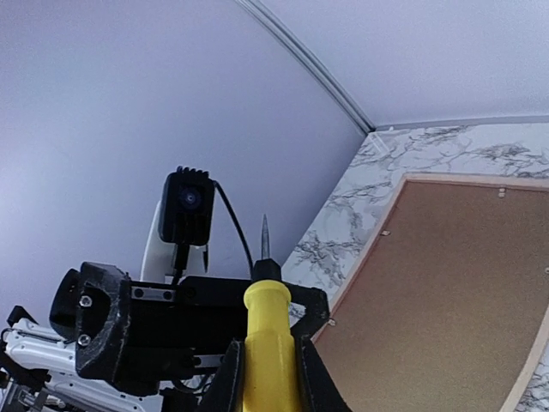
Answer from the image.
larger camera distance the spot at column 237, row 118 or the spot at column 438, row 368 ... spot at column 237, row 118
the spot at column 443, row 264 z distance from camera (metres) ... 0.354
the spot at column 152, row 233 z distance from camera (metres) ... 0.211
